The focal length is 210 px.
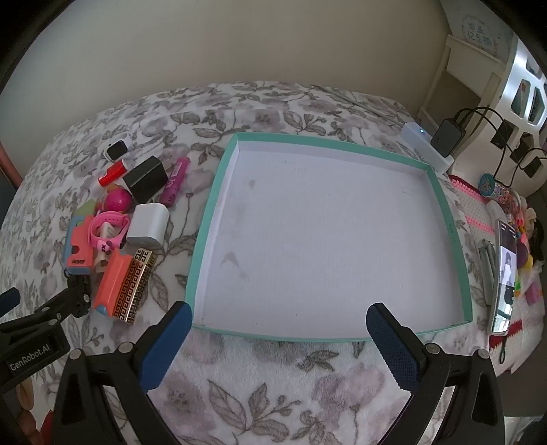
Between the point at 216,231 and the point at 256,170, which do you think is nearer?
the point at 216,231

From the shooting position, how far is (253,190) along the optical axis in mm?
240

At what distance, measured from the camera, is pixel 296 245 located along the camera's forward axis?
21.0 cm

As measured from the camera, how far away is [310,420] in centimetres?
13.6

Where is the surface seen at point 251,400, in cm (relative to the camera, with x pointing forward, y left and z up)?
(14.5, 2.2, -13.9)

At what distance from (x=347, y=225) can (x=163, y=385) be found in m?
0.253

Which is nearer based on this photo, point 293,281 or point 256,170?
point 293,281

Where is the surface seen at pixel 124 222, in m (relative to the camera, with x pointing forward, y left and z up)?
(0.210, 0.188, 0.023)

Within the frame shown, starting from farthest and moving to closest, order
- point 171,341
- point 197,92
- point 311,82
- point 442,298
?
point 311,82
point 197,92
point 442,298
point 171,341

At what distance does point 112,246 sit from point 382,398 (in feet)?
1.021

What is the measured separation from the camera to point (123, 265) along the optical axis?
16.5 cm

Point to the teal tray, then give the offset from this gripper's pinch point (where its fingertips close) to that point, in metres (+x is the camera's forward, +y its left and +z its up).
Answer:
(208, 205), offset (0.066, 0.068, 0.071)

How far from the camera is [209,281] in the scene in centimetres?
19.1

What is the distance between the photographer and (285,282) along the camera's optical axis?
0.193 m

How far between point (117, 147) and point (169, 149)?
113mm

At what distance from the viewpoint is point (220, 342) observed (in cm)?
16.8

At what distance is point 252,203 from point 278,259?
72 millimetres

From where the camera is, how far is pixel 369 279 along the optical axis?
19.6cm
